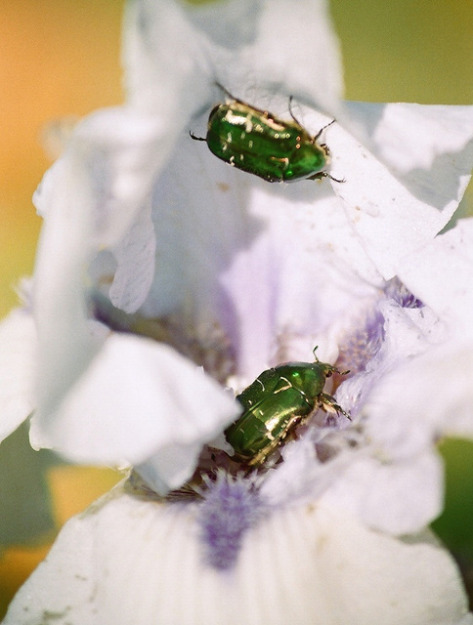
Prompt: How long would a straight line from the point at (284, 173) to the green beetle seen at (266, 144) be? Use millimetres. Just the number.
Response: 5

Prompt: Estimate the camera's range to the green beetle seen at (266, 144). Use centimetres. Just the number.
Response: 15.3

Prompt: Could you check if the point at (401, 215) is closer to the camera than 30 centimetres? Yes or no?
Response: yes

